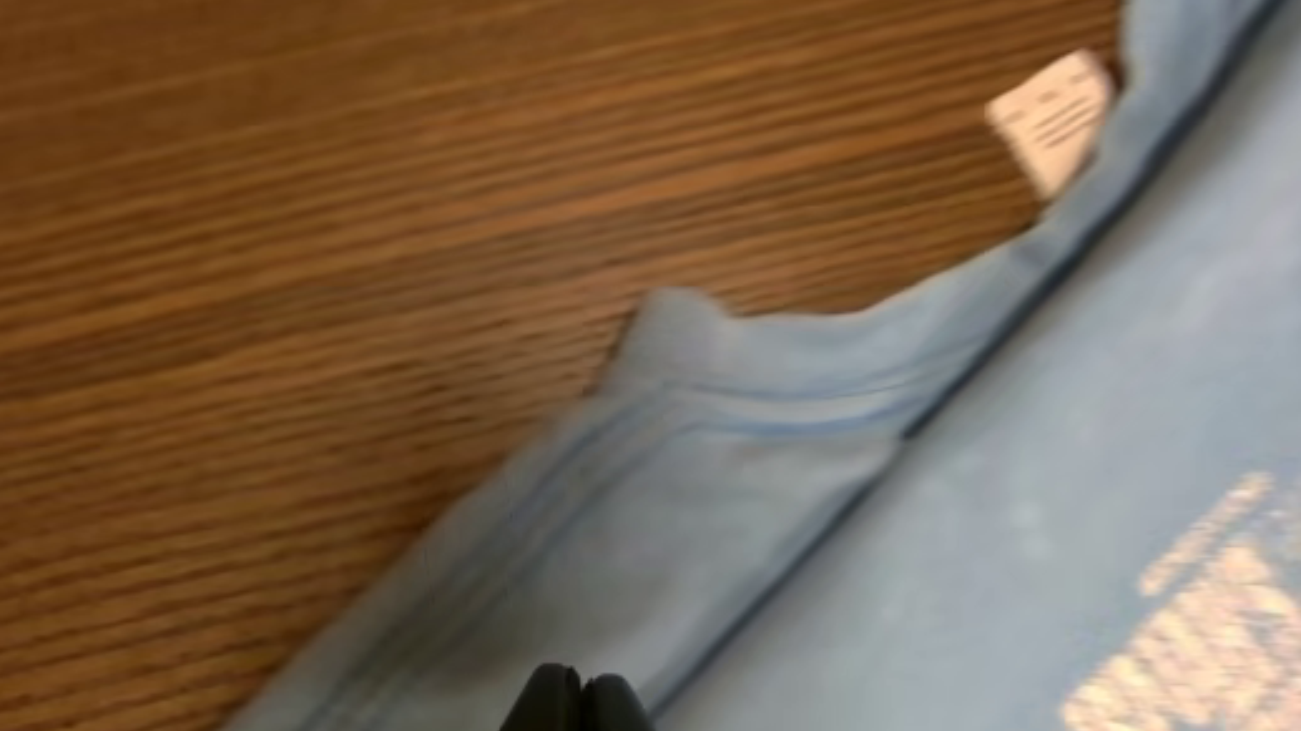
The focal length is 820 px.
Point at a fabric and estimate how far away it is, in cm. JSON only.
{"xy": [897, 656], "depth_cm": 14.7}
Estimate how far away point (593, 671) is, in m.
0.14
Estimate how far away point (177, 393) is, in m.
0.15
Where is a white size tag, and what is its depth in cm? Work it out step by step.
Pixel: (1048, 114)
Edge pixels: (1033, 75), (1087, 154)
Apparent span = sqrt((1087 - 1033)**2 + (154 - 75)**2) = 96 px
Actual span ~ 2.0 cm
Distance = focal length * actual span / apparent span = 820 * 2.0 / 96 = 17.1 cm
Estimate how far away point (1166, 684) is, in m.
0.15
